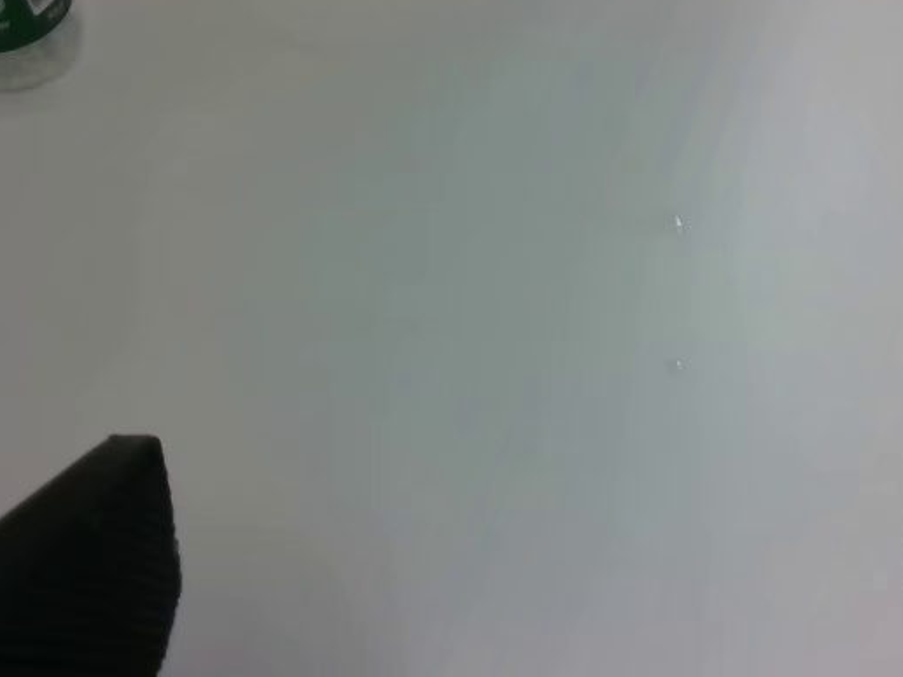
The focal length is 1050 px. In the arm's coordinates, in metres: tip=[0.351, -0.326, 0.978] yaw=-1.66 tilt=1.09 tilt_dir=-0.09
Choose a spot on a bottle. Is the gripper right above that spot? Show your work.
Bottle: at (20, 13)
Spot straight below the gripper: below the image
Error right in the image ≈ -0.206 m
Error up in the image ≈ 0.304 m
Image right, in the arm's axes = (cos(yaw), sin(yaw)) = (cos(-1.66), sin(-1.66)) = (-0.089, -0.996)
Image up, in the arm's axes = (-sin(yaw), cos(yaw)) = (0.996, -0.089)
Move = error right × image right + error up × image up = -0.206 × (-0.089, -0.996) + 0.304 × (0.996, -0.089) = (0.321, 0.178) m
New position = tip + move = (0.351, -0.326) + (0.321, 0.178) = (0.672, -0.148) m
Distance to move = √(0.321² + 0.178²) = 0.367 m
Lined up (within 0.02 m)? 0.367 ≥ 0.02, so no
